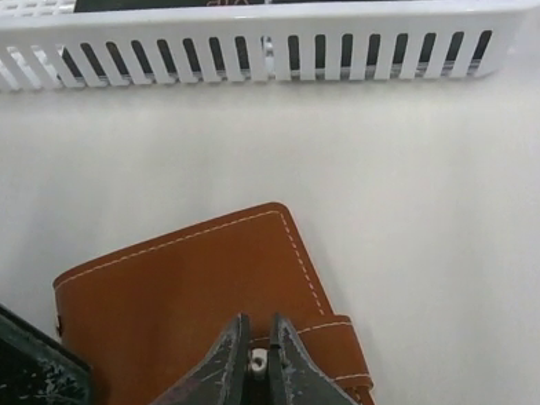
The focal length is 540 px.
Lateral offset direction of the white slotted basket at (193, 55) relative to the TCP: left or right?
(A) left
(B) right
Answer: (A) left
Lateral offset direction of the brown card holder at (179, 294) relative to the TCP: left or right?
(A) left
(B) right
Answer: (A) left
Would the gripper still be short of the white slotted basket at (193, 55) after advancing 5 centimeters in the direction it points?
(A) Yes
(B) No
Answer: (A) Yes
